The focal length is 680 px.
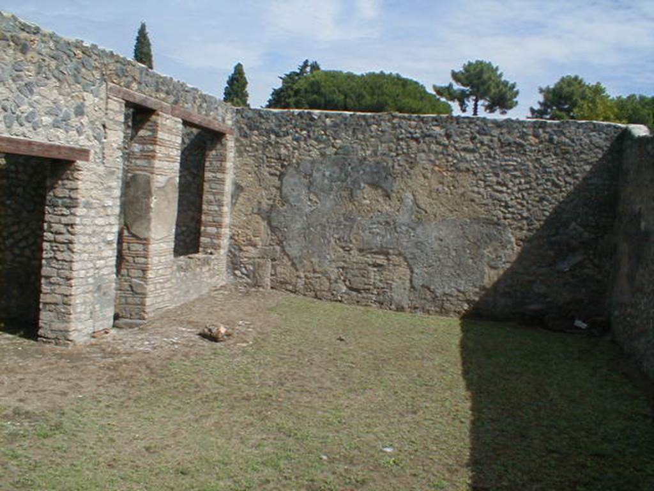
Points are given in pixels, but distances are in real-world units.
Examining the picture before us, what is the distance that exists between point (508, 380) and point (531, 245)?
11.0 ft

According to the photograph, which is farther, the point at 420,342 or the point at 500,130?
the point at 500,130

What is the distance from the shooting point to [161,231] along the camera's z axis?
812cm

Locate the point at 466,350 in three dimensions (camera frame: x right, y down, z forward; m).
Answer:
(1.57, 1.17, 7.65)

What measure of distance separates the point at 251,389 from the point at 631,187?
543 centimetres

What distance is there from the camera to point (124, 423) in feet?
16.0

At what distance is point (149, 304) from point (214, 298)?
5.00ft

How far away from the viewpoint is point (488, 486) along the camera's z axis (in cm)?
414

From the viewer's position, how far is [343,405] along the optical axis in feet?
18.4

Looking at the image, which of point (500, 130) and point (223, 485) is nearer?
point (223, 485)

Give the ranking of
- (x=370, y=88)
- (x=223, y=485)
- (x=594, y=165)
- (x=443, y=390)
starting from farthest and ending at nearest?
(x=370, y=88) → (x=594, y=165) → (x=443, y=390) → (x=223, y=485)

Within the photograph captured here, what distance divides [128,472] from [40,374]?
222cm

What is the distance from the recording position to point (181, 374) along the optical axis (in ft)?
20.1

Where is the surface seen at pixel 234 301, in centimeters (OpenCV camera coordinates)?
(-127, 77, 939)

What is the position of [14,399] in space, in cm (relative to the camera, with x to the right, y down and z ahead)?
(-239, 118, 521)

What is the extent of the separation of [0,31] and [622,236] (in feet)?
23.6

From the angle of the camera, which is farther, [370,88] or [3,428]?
[370,88]

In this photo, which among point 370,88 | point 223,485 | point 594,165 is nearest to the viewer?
point 223,485

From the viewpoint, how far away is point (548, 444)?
191 inches

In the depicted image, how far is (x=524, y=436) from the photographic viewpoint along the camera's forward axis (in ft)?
16.3

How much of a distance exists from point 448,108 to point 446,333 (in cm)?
2115

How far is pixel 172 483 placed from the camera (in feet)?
13.0

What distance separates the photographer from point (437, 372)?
21.8 ft
